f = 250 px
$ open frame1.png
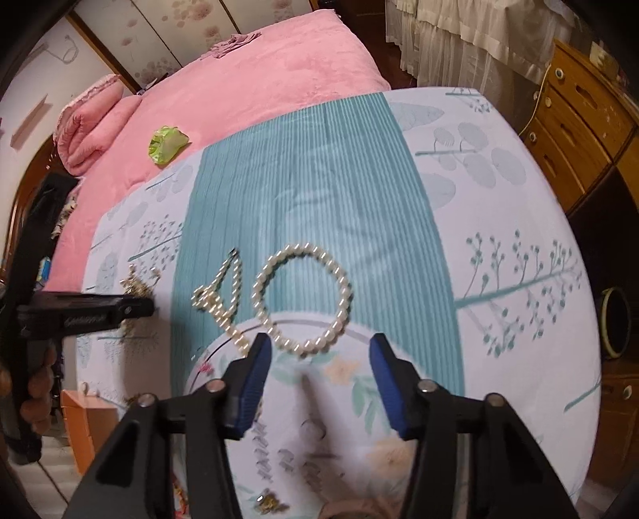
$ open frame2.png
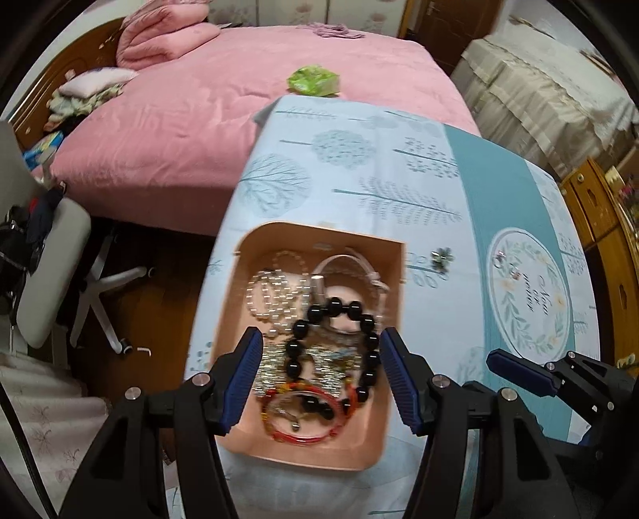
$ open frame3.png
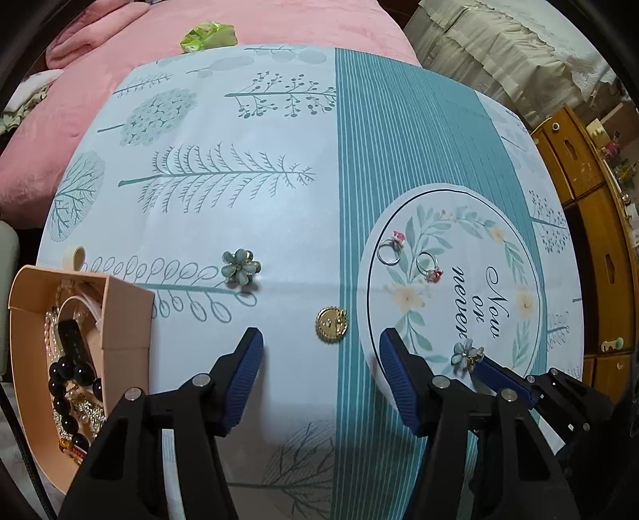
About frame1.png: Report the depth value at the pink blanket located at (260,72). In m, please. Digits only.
0.566
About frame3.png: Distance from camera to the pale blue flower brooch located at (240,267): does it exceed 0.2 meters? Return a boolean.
False
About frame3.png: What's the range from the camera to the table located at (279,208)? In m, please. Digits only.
0.156
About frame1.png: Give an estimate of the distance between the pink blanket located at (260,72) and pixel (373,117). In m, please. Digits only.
0.659
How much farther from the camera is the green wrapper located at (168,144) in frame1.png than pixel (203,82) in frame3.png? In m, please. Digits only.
0.281
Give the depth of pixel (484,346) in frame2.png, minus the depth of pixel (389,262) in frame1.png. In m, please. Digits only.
0.049
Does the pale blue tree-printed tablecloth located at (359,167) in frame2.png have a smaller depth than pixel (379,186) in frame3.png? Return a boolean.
False
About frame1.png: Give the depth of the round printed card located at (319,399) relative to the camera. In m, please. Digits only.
0.142
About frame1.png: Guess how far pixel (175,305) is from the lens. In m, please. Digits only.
0.196
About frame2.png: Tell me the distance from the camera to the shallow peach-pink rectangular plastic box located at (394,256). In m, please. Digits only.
0.200
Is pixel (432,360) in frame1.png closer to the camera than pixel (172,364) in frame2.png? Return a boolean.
True
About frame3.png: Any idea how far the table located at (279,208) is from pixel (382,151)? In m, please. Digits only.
0.101
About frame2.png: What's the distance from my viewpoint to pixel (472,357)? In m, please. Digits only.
0.202
